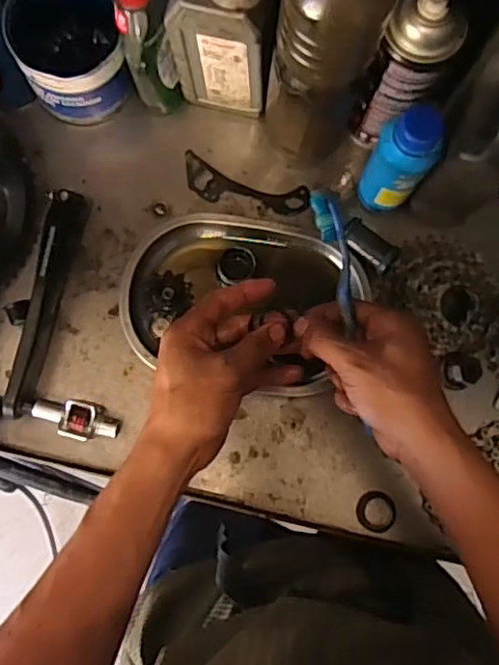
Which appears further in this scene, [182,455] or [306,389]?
[306,389]

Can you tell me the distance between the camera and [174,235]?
56.8 centimetres

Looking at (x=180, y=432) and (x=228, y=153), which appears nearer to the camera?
(x=180, y=432)

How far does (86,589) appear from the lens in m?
0.39

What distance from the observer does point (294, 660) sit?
330mm

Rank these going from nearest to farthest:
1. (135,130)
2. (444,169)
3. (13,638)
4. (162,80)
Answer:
1. (13,638)
2. (444,169)
3. (162,80)
4. (135,130)

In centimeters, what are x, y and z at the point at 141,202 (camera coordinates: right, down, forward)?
(-10.7, -12.9, 60.3)

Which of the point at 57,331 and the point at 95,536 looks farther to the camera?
the point at 57,331

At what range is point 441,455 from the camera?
1.327 ft

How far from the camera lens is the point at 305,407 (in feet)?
1.85

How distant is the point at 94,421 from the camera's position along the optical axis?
21.06 inches

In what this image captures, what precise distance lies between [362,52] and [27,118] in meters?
0.36

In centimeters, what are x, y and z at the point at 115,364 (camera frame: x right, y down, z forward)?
(-12.4, 2.9, 56.9)

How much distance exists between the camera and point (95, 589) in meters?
0.39

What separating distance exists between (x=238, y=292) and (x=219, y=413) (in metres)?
0.10

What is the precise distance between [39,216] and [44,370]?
0.480ft

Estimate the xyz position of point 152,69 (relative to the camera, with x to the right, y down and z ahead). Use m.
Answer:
(-0.085, -0.230, 0.530)

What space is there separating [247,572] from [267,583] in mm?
26

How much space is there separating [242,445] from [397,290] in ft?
0.67

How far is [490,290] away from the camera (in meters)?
0.57

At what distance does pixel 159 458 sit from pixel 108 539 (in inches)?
2.29

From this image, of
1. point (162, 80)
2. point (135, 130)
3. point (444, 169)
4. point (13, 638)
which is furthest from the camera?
point (135, 130)

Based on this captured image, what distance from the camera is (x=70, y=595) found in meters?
0.38
